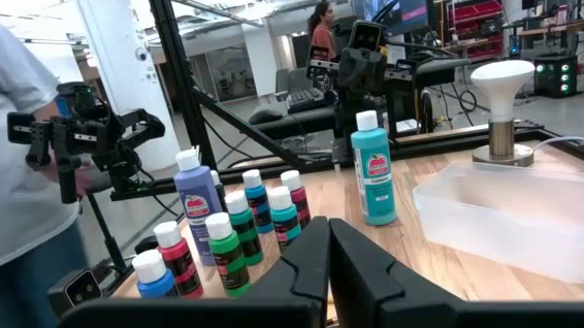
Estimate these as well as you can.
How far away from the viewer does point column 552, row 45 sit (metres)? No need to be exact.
Its depth is about 4.2 metres.

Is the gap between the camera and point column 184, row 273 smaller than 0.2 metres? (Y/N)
N

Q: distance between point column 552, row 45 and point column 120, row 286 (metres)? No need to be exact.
Straight line: 5.4 metres.

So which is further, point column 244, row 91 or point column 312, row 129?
My answer is point column 244, row 91.

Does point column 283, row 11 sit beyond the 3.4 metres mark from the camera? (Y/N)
Y

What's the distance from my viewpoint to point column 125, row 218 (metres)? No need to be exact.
3.2 metres or so.

